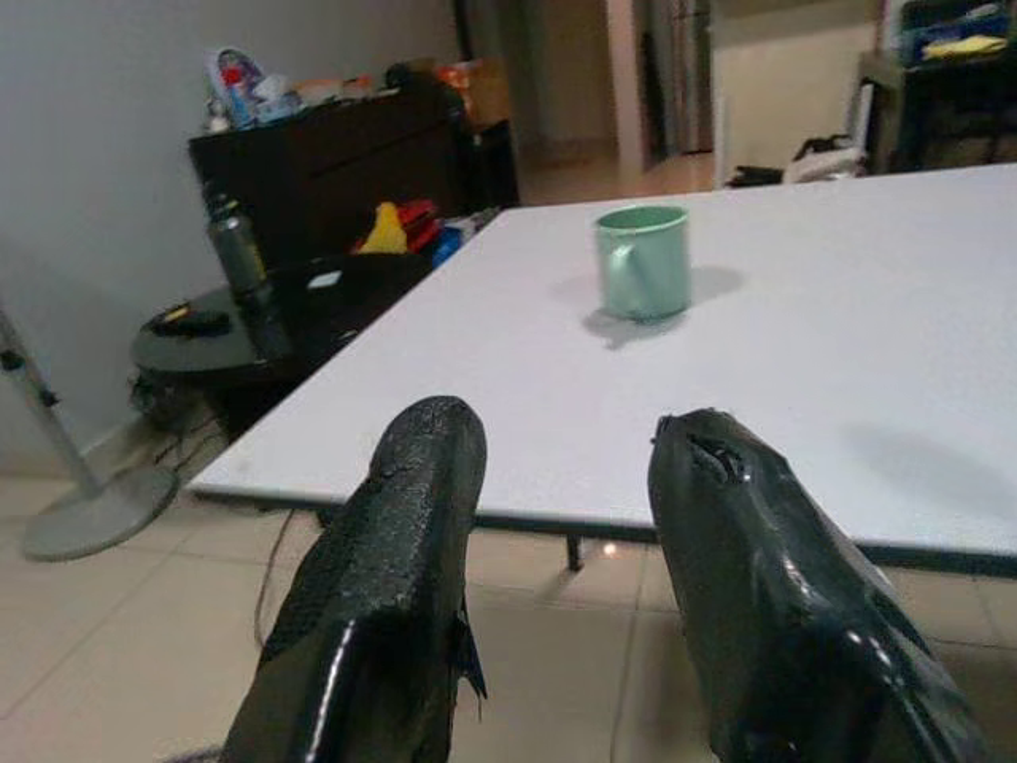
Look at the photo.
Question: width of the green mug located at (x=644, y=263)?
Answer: It measures about 7.1 cm.

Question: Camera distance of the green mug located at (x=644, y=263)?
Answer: That's 50.5 cm.

